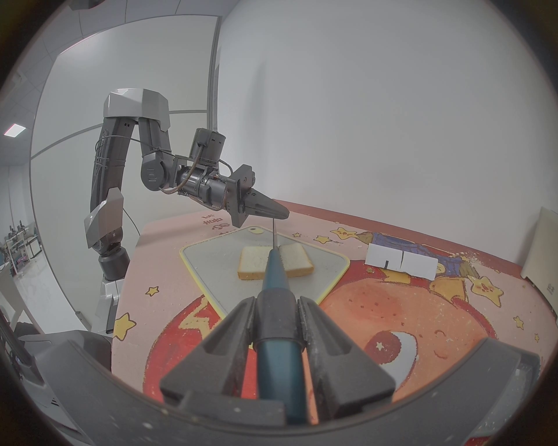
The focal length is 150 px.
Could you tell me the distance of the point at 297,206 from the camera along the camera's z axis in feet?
2.072

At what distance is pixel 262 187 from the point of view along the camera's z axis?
85.5 centimetres

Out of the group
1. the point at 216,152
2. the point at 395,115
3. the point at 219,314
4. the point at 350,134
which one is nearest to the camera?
the point at 219,314

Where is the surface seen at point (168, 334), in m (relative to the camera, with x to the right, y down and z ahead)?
(-0.108, 0.111, 0.106)

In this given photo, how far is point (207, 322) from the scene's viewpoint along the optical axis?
0.420ft

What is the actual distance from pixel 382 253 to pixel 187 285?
11.47 inches

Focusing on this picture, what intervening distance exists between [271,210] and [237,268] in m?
0.105

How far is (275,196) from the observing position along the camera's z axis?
783mm

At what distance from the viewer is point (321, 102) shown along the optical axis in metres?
0.457

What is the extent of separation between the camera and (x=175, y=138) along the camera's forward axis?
471 millimetres

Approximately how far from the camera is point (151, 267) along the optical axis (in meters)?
0.209

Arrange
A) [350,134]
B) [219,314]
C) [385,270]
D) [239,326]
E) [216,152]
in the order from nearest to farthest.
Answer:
[239,326] < [219,314] < [385,270] < [216,152] < [350,134]

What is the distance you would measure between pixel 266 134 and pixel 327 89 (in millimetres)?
397

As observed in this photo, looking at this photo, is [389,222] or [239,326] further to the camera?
[389,222]

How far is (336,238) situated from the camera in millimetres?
316

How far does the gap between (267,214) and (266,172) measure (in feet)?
2.024

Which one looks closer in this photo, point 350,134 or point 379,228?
point 379,228

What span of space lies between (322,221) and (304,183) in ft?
0.801

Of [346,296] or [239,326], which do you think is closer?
[239,326]

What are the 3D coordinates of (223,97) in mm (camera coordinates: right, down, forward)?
(-480, -1098, 1036)

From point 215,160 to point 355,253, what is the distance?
0.299 meters

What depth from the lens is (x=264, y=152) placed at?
2.554ft

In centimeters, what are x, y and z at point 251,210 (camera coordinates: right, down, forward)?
(-4.4, -1.9, 24.4)
